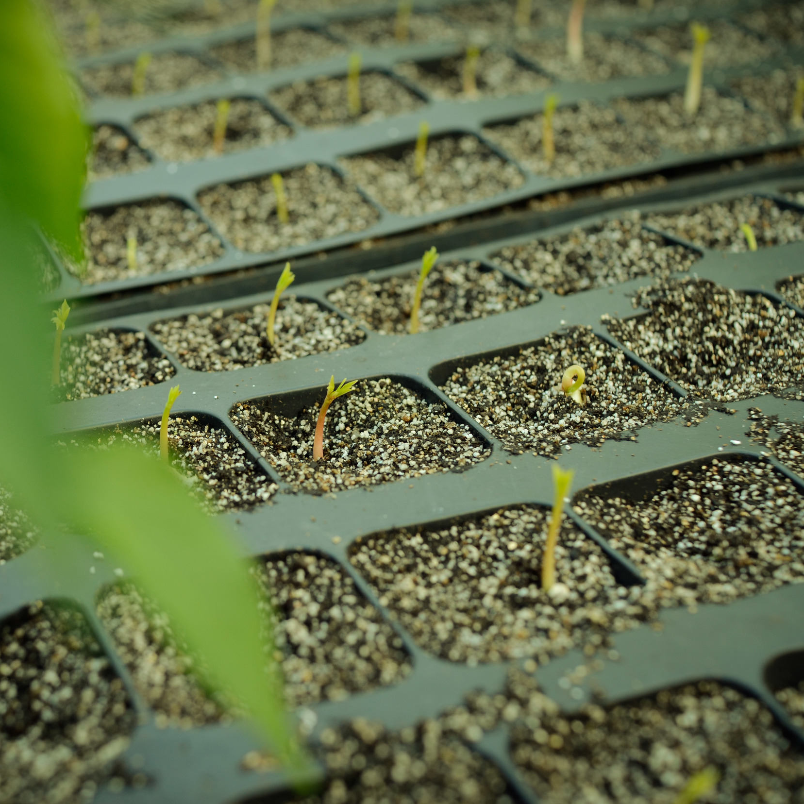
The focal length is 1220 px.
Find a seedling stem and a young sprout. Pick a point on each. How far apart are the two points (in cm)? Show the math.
Seedling stem: pixel (323, 412), depth: about 27.2 cm
Young sprout: pixel (555, 525), depth: about 23.6 cm
Difference in the image plane: about 4.9 cm
Depth difference = 27.2 - 23.6 = 3.6 cm
Straight-line distance = sqrt(difference in the image plane^2 + depth difference^2) = sqrt(4.9^2 + 3.6^2) = 6.1 cm
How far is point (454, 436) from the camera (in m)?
0.28
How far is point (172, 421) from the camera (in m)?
0.29
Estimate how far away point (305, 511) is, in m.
0.26
